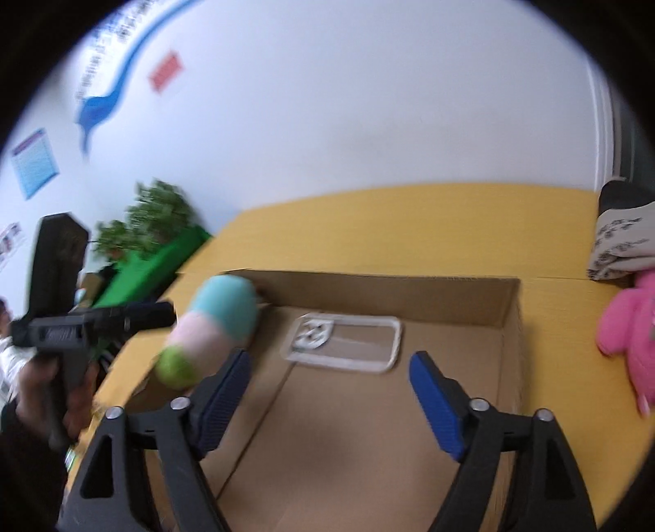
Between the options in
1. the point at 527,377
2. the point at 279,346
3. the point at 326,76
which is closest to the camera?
the point at 527,377

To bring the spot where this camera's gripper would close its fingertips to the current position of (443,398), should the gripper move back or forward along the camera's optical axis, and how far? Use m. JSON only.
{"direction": "back", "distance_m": 0.052}

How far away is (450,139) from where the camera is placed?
1.762 feet

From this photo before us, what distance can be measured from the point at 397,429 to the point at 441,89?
0.708 metres

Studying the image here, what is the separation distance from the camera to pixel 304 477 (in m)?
0.199

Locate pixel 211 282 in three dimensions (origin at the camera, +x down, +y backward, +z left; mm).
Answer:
(1, -330, 167)

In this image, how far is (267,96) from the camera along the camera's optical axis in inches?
23.83

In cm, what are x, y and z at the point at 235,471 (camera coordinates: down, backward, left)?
(22.0, -21.6, 10.9)

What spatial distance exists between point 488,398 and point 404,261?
0.269m

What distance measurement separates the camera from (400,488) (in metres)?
0.166

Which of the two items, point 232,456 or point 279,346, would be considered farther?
point 279,346

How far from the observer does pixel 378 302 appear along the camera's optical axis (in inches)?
12.19

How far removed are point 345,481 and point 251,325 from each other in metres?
0.240

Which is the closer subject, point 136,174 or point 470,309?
point 470,309

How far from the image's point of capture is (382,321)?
1.028 feet

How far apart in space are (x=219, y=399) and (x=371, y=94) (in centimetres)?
71.9

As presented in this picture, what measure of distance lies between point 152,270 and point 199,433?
117.8cm

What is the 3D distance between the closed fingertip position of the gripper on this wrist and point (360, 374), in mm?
166

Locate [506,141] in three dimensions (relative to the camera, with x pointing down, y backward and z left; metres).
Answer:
(-0.376, -0.465, -0.473)

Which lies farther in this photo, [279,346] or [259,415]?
[279,346]

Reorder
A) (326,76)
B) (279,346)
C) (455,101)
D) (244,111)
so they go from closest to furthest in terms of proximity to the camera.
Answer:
(279,346) → (455,101) → (326,76) → (244,111)

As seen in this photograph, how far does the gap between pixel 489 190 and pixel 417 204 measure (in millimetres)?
206

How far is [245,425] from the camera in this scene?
0.263 meters

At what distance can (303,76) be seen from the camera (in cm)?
53.3

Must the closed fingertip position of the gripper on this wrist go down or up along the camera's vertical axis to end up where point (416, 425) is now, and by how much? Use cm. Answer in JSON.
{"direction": "down", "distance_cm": 10.5}

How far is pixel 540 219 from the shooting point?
1.218 feet

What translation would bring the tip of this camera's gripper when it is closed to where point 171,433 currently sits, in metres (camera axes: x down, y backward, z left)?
(0.010, 0.073, 0.050)
